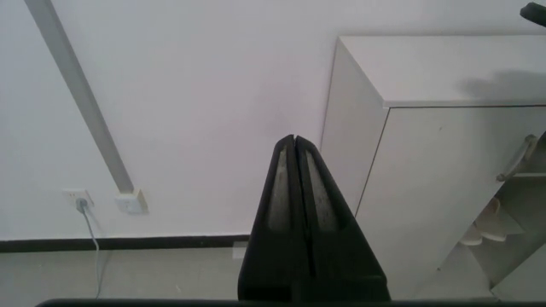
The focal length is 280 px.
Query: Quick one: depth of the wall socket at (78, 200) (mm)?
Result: 883 mm
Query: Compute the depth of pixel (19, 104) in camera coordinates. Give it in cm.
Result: 68.5 cm
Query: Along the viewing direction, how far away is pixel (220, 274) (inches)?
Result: 39.7 in
